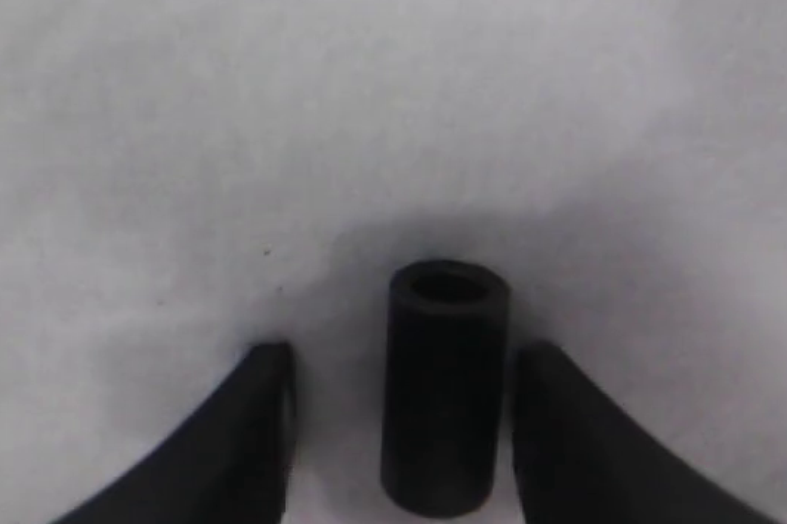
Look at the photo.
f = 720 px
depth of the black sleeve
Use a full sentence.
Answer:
The range from the camera to the black sleeve is 0.106 m.
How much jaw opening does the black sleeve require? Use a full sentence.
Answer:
The real width of the black sleeve is roughly 0.018 m.
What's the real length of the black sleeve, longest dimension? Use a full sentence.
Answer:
The longest measurement of the black sleeve is around 0.039 m.
